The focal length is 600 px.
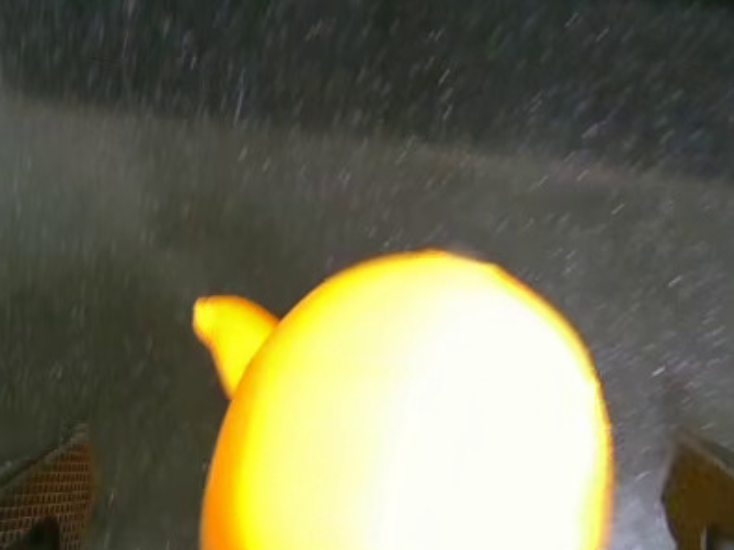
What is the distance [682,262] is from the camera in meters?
0.234

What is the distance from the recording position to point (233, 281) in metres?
0.219

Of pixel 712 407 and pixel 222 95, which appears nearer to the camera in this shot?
pixel 712 407

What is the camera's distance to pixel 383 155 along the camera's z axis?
240mm

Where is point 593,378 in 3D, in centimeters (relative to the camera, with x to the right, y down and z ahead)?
(8.1, 3.7, 21.7)

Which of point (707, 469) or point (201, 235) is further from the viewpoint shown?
point (201, 235)

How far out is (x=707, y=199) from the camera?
0.797 ft

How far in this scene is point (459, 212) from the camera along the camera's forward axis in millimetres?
234

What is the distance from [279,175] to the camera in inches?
9.21

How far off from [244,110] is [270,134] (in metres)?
0.015

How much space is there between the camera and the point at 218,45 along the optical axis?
0.251m

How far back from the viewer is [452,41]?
10.21 inches

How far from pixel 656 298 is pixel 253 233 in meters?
0.153

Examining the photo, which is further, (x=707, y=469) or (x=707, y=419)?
(x=707, y=419)

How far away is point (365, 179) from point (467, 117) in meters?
0.051

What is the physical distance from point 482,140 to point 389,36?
0.201ft

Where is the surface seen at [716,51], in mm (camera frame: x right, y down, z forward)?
(151, -97, 266)

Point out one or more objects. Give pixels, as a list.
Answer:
- round orange toy [411,446]
